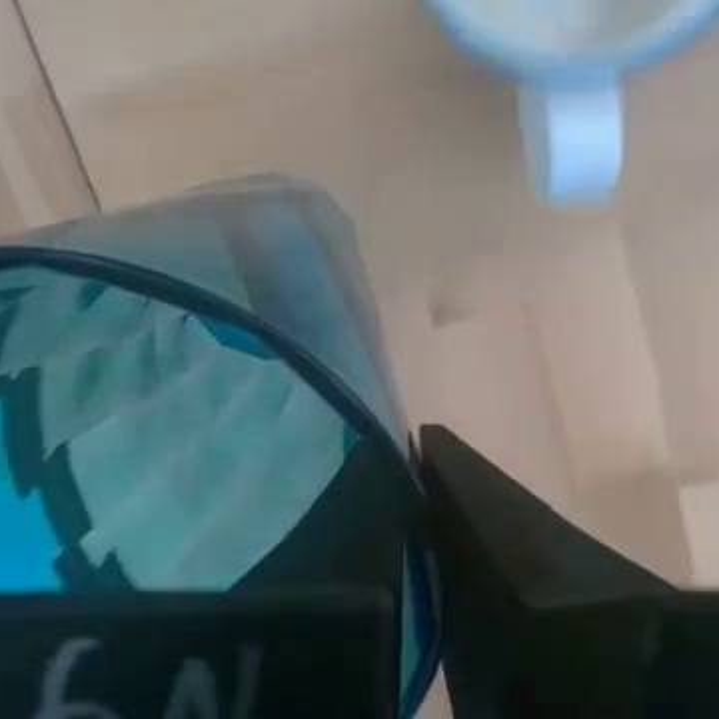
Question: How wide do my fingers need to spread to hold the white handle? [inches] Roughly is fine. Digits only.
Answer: 1

